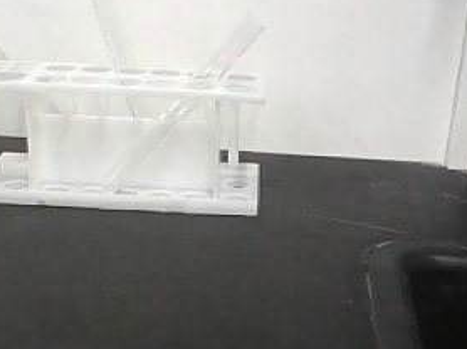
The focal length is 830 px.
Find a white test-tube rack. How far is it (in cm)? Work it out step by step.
Pixel: (88, 161)
Edge pixels: (110, 209), (117, 70)
Span in the image = sqrt((117 - 110)^2 + (209 - 70)^2) = 139 px
Physical span ≈ 10.7 cm
Distance = focal length * physical span / span in the image = 830 * 10.7 / 139 = 63.9 cm
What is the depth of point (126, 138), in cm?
64.8
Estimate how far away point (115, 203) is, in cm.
64.3
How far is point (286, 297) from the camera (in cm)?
52.7
